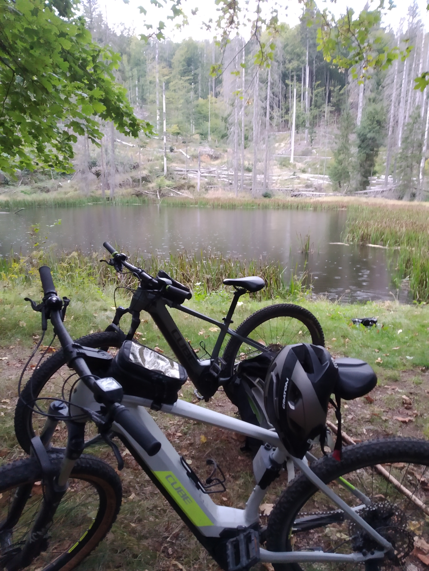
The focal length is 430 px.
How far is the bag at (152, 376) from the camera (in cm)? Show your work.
Edges: (114, 357), (180, 389)
Physical size ≈ 19.5 cm
Size in the image = √((180 - 114)² + (389 - 357)²) = 73 px
Depth = focal length · physical size / size in the image = 430 · 19.5 / 73 = 114.9 cm
